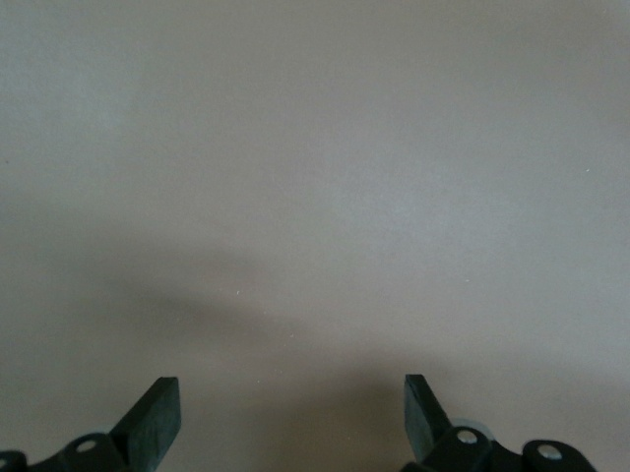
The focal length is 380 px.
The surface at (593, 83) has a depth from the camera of thirty-eight centimetres.
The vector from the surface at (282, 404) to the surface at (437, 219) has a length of twenty-three centimetres.
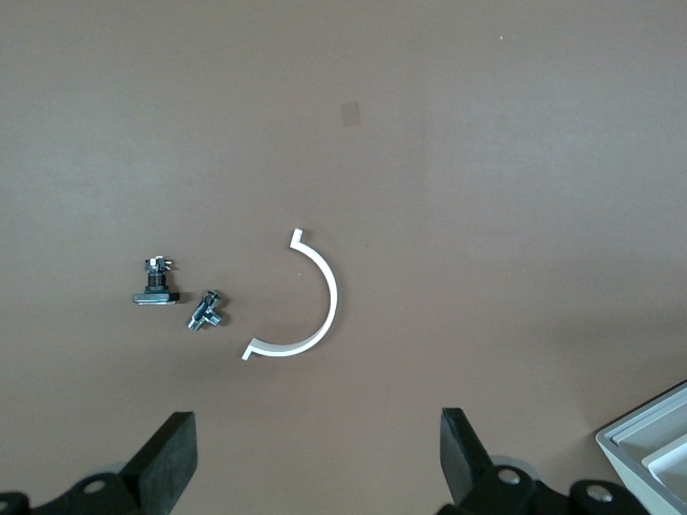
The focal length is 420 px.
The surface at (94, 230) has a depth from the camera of fifty-eight centimetres.
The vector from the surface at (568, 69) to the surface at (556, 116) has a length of six centimetres.
